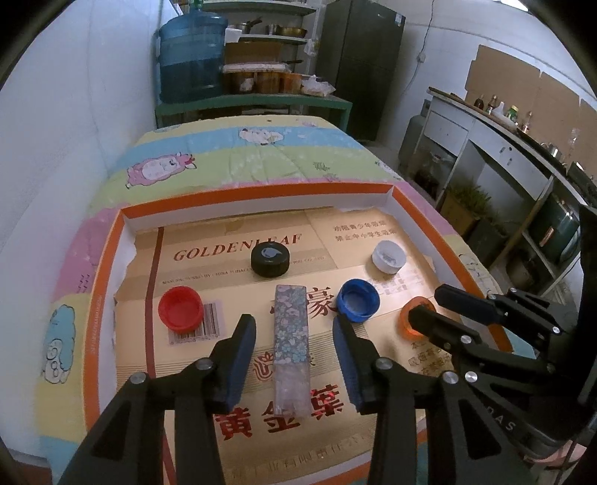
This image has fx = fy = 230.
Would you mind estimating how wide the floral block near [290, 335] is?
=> 0.8 in
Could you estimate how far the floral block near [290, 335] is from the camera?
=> 4.9 in
